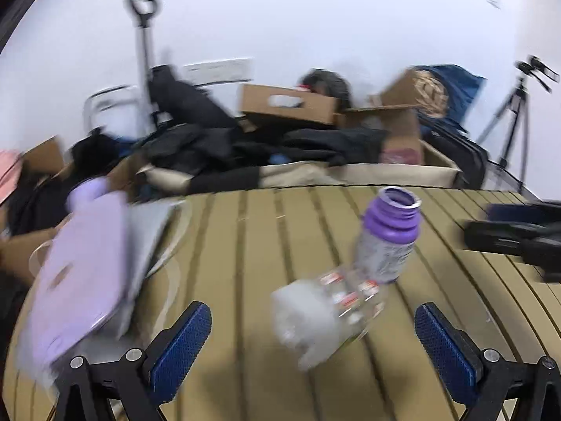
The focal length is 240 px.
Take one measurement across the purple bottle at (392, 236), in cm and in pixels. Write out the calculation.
Physical span ≈ 5.7 cm
Opposite edges: (362, 223), (413, 245)
Span in pixels = √((413 − 362)² + (245 − 223)²) = 56 px
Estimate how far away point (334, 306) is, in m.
0.167
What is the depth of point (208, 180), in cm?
44.0
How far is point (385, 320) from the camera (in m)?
0.231
